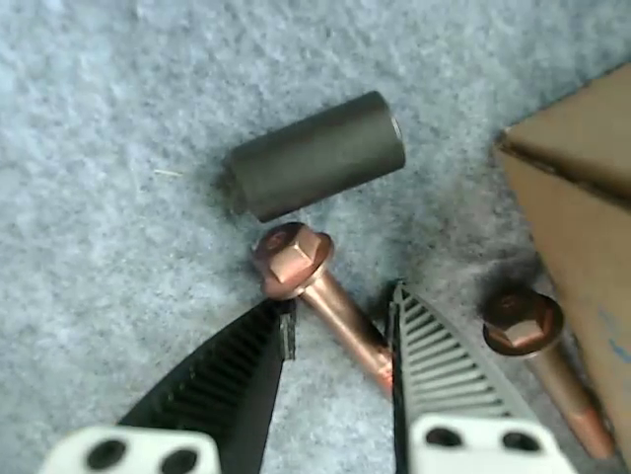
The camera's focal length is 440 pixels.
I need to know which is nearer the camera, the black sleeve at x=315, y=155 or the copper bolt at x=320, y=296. The black sleeve.
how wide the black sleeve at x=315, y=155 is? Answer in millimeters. 17mm.
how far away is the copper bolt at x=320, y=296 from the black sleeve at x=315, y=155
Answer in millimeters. 38mm.
